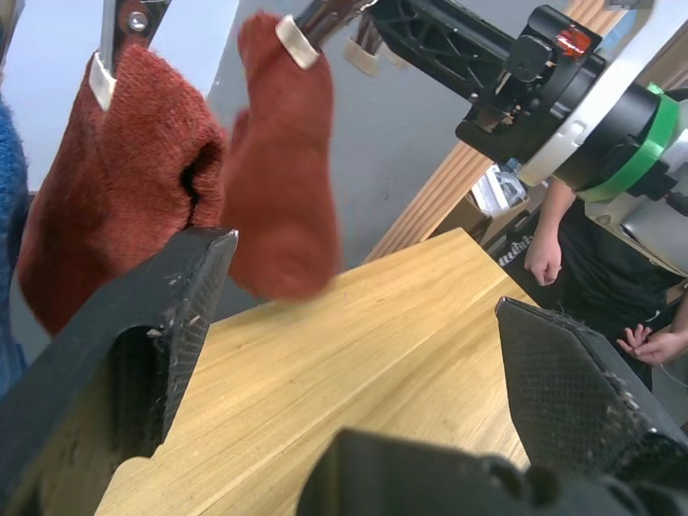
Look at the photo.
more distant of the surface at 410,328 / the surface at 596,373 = the surface at 410,328
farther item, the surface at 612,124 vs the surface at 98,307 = the surface at 612,124
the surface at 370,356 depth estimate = 35.0 cm
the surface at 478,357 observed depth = 38.2 cm
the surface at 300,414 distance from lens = 29.5 cm
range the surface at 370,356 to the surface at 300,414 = 8.1 cm
